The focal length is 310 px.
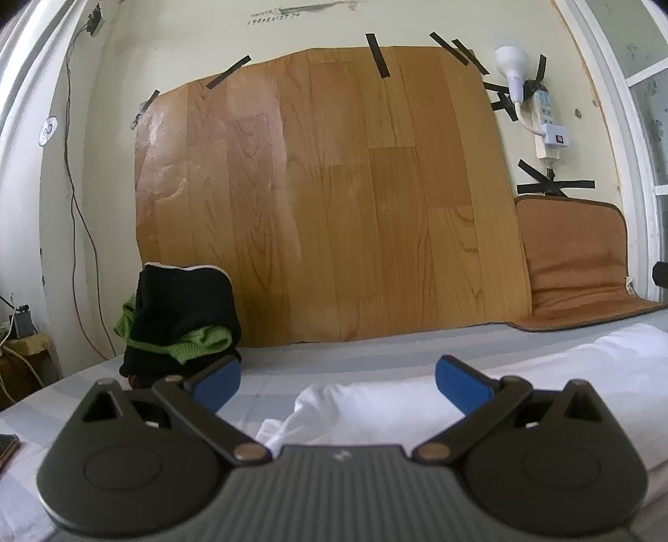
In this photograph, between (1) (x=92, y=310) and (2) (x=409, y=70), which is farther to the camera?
(1) (x=92, y=310)

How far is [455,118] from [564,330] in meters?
0.427

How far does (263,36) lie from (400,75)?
12.26 inches

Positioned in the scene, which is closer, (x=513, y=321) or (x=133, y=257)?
(x=513, y=321)

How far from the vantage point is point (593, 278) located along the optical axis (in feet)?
1.604

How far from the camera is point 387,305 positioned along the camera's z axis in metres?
0.557

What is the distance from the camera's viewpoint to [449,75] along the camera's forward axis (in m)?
0.488

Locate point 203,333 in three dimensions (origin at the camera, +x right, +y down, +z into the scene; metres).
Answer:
(-0.175, 0.062, 0.382)

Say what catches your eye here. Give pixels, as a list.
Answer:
- white garment (578,365)

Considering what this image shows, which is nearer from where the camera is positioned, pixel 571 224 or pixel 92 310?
pixel 571 224

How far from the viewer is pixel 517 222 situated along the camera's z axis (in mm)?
513

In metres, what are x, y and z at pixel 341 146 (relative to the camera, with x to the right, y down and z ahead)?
(0.008, -0.252, 0.522)

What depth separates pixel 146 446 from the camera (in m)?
0.053

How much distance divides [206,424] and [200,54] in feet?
2.522

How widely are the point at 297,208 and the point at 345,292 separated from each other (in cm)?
17.4

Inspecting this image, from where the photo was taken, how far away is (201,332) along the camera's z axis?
38.2 centimetres

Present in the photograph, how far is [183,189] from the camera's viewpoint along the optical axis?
550 mm

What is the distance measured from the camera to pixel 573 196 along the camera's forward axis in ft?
1.608
